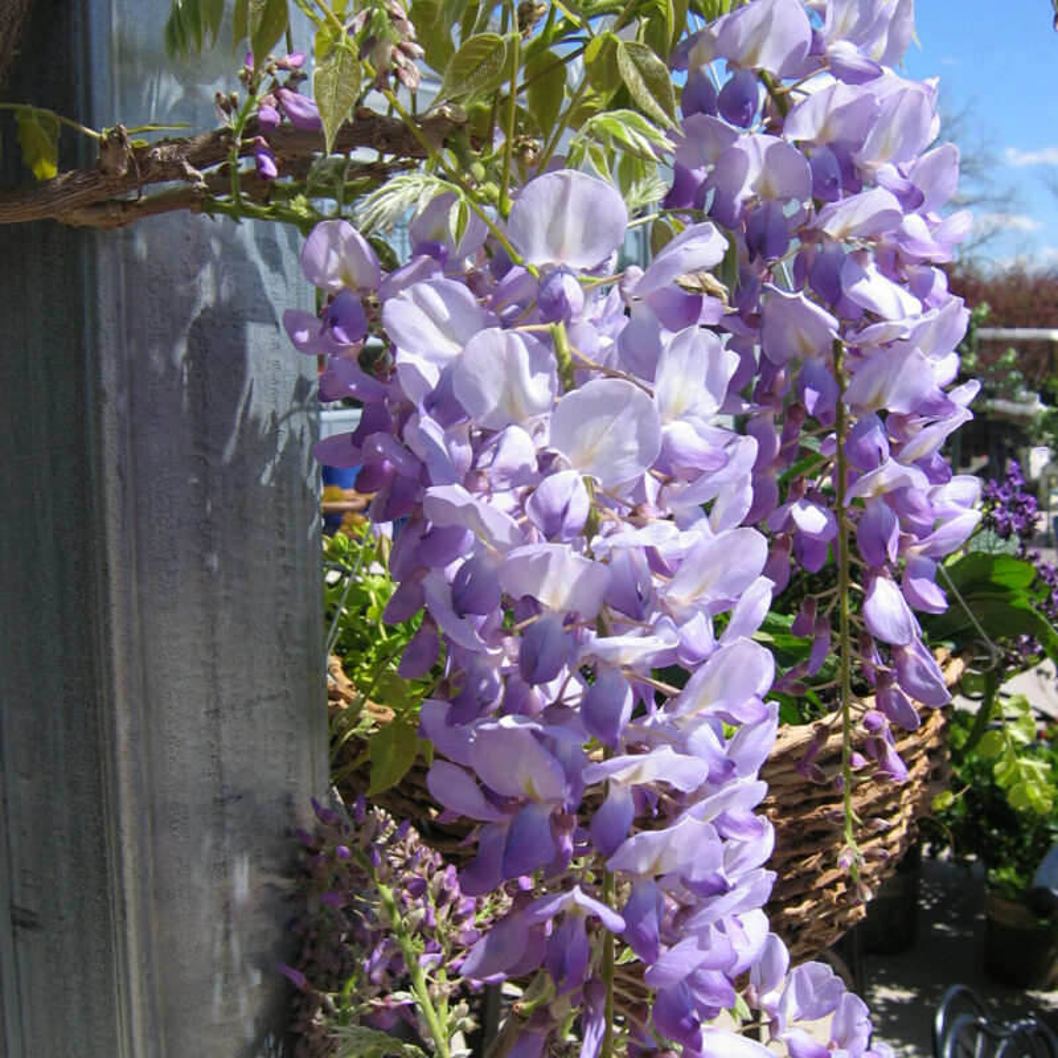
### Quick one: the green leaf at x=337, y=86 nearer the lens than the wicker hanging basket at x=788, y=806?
yes

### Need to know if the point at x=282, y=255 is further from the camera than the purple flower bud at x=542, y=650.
yes

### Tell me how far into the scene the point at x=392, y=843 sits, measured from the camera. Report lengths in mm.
Somewhere near 791 millimetres.

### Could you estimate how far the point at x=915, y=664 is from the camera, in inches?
27.0 inches or so.

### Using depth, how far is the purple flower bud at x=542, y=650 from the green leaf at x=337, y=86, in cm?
They're about 21.6 centimetres apart.

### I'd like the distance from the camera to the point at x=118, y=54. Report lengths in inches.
Estimated at 27.8 inches.

